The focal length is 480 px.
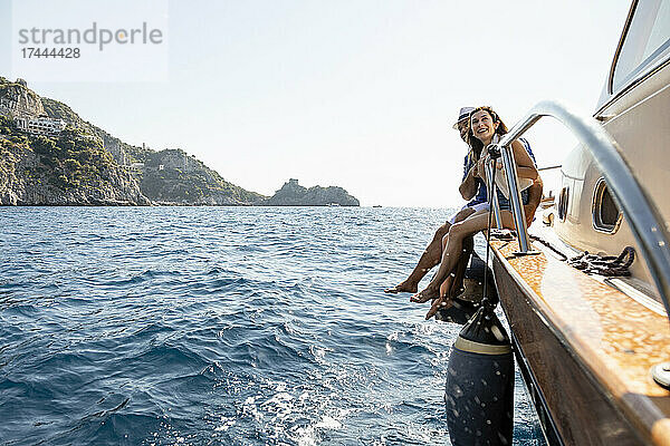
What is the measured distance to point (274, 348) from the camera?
17.8 feet

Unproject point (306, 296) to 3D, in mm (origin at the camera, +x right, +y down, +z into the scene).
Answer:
(-496, 1273, 8414)

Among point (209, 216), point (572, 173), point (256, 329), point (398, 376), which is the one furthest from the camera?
point (209, 216)

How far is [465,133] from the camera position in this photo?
3908 millimetres

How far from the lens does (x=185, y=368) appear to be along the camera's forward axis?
4.79 meters

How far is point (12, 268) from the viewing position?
11.8m

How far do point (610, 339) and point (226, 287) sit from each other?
27.8 feet

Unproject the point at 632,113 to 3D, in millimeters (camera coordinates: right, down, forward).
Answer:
(1251, -462, 2031)

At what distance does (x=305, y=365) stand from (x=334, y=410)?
108 centimetres

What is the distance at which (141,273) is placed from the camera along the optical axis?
420 inches

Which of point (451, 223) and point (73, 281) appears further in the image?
point (73, 281)

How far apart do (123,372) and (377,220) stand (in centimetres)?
4437

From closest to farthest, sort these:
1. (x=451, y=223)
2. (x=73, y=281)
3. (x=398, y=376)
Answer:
(x=451, y=223) < (x=398, y=376) < (x=73, y=281)

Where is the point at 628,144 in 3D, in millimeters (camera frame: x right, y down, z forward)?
(1225, -329, 2020)

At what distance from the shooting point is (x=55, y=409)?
392 centimetres

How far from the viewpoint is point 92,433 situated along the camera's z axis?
3.52 metres

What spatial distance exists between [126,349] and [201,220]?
38.7m

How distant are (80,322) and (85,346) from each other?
1.23m

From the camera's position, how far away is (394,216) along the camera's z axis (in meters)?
63.8

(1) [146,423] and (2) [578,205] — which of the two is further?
(1) [146,423]

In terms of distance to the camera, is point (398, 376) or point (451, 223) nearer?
point (451, 223)

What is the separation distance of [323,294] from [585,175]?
615 centimetres

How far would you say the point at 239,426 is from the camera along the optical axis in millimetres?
3586
